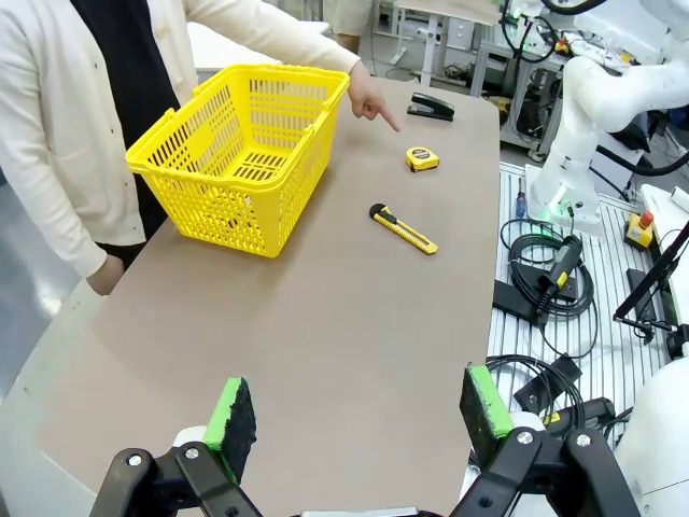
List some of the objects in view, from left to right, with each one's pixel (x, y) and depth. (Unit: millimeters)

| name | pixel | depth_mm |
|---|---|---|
| yellow plastic basket | [237, 166] | 769 |
| yellow utility knife | [379, 212] | 685 |
| yellow tape measure | [417, 158] | 776 |
| black stapler | [424, 105] | 916 |
| blue screwdriver | [521, 207] | 924 |

